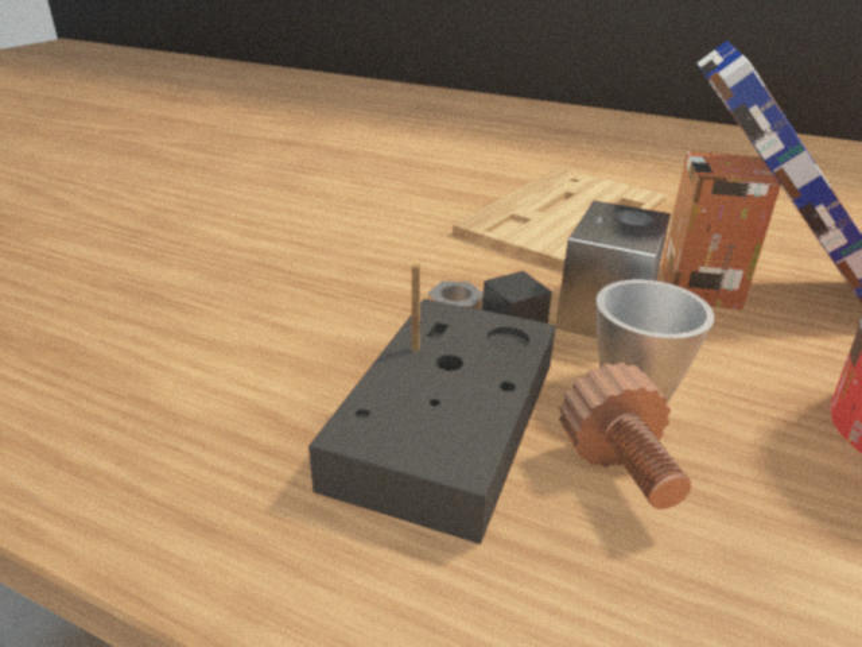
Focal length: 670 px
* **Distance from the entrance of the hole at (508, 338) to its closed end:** 0.4 cm
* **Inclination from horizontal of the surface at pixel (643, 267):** 90 deg
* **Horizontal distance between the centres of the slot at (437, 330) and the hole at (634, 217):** 14.9 cm
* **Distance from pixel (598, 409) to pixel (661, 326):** 9.9 cm
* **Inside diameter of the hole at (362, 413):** 0.7 cm
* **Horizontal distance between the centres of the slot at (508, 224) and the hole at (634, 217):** 12.7 cm
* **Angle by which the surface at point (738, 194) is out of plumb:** 0 deg
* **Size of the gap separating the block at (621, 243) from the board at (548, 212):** 1.0 cm
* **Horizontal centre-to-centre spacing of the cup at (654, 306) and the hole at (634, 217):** 9.6 cm
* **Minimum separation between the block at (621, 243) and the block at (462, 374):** 4.2 cm
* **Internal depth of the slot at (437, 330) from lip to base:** 0.6 cm
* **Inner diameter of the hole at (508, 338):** 2.4 cm
